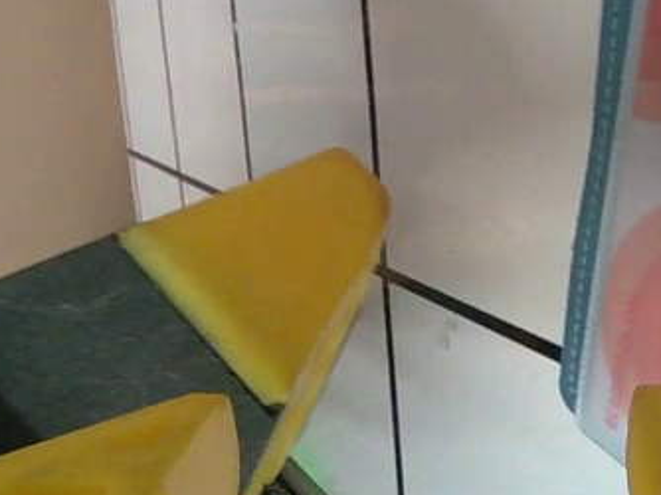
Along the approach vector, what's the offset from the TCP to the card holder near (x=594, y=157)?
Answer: 5.9 cm.
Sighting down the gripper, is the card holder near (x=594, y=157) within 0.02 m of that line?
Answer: Nope.
